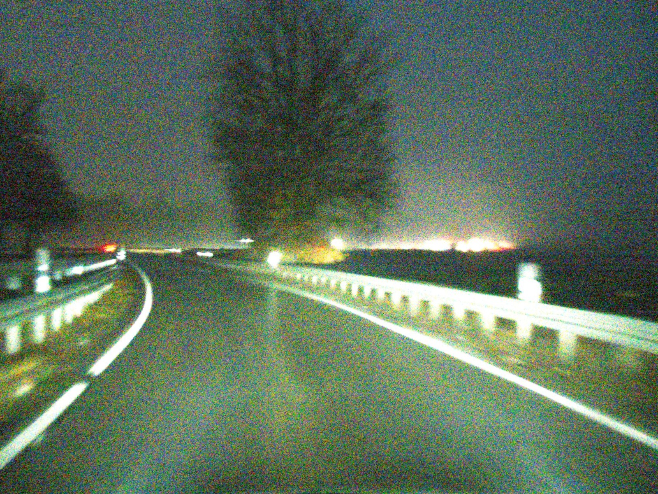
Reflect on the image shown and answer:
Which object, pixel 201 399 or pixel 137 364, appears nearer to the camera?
pixel 201 399

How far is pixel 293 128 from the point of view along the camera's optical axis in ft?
115

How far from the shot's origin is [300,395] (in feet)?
23.0

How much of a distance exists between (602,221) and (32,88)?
95.7ft

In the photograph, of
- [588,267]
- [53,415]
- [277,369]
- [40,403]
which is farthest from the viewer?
[588,267]

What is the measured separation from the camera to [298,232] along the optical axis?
35.2m

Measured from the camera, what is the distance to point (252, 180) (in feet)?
146

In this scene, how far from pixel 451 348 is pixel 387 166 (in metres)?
25.8

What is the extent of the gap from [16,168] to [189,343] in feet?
79.4

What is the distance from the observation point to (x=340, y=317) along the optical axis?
48.3 ft

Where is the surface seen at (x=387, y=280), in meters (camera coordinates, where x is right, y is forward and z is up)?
(1.50, 17.04, -0.83)

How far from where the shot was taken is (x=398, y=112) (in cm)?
3319

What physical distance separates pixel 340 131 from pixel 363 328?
19574 millimetres

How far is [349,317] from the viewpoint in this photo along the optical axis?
14998mm

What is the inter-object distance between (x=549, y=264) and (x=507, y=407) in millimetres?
4148

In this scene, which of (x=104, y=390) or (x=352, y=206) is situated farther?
(x=352, y=206)

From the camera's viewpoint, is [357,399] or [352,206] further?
[352,206]

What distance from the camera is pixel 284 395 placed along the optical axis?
714cm

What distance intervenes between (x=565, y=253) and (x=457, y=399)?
419 cm

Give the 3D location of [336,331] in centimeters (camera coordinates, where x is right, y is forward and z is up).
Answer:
(14, 1211, -147)

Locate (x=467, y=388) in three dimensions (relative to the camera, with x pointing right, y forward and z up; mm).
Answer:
(1491, 7181, -1454)

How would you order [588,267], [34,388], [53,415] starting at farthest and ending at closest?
[588,267], [34,388], [53,415]

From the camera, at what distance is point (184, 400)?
6.84 m
